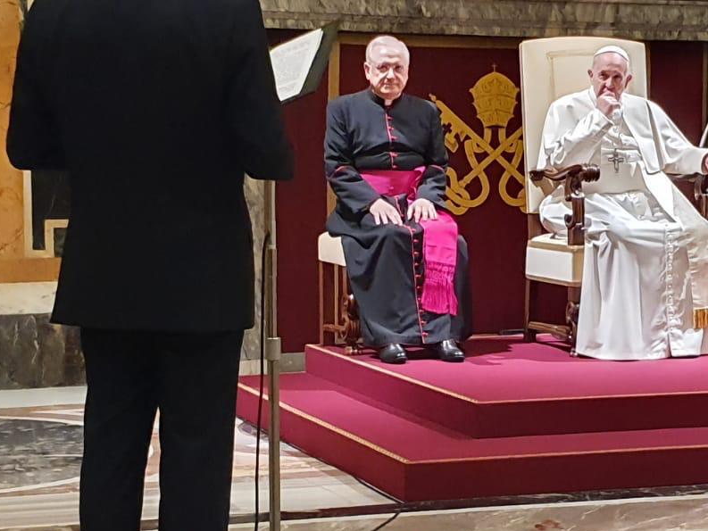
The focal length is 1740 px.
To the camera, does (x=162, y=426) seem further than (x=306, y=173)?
No

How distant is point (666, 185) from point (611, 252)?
456 mm

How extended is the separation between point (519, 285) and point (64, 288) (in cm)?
498

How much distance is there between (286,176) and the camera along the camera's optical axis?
3.00 metres

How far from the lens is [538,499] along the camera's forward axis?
4.81 meters

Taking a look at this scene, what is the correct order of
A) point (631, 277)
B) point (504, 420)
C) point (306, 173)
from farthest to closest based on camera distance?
point (306, 173)
point (631, 277)
point (504, 420)

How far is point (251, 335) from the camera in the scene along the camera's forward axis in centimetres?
734

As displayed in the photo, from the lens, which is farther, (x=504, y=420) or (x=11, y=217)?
(x=11, y=217)

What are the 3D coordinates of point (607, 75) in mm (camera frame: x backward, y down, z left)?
(-6529, -720, -960)

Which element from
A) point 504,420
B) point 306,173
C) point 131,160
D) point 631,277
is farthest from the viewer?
point 306,173

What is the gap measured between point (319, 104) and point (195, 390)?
4.59 meters

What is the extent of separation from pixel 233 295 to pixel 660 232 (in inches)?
139

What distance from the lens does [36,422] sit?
20.3 feet

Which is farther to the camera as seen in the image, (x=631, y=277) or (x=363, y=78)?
(x=363, y=78)

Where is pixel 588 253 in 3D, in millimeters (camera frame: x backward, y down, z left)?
(-6286, -41, -853)

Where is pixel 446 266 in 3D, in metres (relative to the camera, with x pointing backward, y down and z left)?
(-6.23, 0.00, -0.33)

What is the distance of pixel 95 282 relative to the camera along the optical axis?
9.70 ft

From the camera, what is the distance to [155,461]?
5.39m

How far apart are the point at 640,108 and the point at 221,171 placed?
3.98 metres

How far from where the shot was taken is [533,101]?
6.85 metres

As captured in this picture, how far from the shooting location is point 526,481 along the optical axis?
4.86m

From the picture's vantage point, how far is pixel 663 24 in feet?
25.2

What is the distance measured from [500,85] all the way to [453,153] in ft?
1.24
